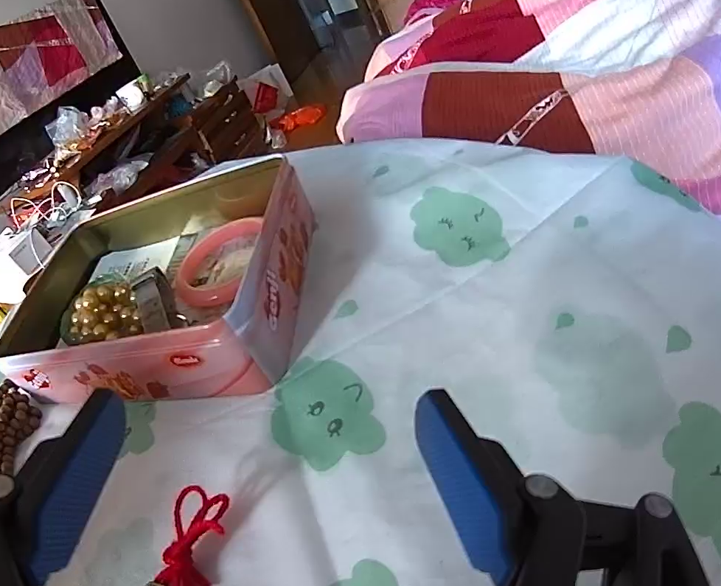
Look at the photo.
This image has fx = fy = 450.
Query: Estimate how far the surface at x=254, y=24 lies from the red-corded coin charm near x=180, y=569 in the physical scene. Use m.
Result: ~3.213 meters.
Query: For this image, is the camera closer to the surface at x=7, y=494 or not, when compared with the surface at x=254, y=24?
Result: Yep.
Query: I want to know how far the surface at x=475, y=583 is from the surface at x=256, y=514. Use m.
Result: ~0.086 meters.
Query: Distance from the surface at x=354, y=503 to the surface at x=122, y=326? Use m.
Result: ~0.184 meters.
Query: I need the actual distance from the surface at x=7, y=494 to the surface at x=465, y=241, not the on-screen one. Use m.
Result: ~0.213 meters.
